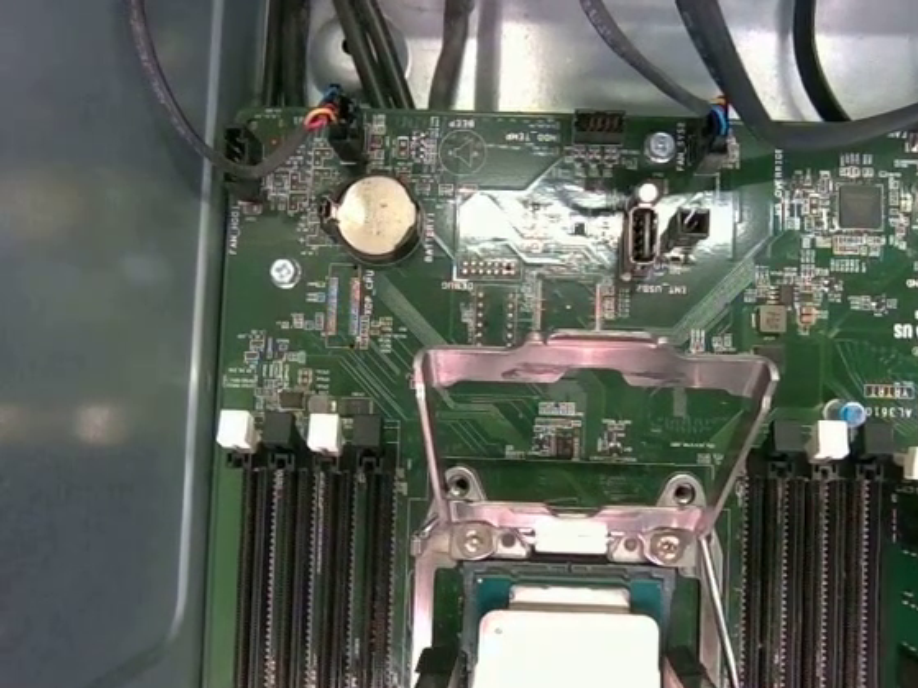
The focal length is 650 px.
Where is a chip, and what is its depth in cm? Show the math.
Position in the image: (859, 212)
Endpoints: (860, 184), (860, 229)
Size in the image = 229 - 184 = 45 px
Actual size ~ 1.1 cm
Depth = focal length * actual size / size in the image = 650 * 1.1 / 45 = 15.9 cm
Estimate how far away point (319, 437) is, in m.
0.146
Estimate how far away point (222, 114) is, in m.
0.164
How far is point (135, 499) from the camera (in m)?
0.137
